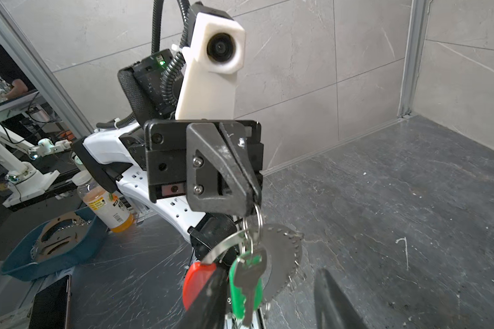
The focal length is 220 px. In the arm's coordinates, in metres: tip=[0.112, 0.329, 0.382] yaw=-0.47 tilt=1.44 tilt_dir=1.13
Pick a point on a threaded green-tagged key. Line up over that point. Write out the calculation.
Threaded green-tagged key: at (242, 300)
Going straight down, the gripper lands: below the picture
Gap right in the picture ≈ -0.018 m
Gap up in the picture ≈ 0.002 m
Picture right, in the arm's axes = (cos(yaw), sin(yaw)) = (cos(-0.47), sin(-0.47)) = (0.892, -0.453)
Picture up, in the arm's axes = (-sin(yaw), cos(yaw)) = (0.453, 0.892)
Move = gap right × picture right + gap up × picture up = -0.018 × (0.892, -0.453) + 0.002 × (0.453, 0.892) = (-0.015, 0.010) m
Target = tip + move = (0.112, 0.329) + (-0.015, 0.010) = (0.097, 0.339) m
Distance to move = √((-0.015)² + 0.010²) = 0.018 m
Lined up before moving (within 0.02 m)? 0.018 < 0.02, so yes
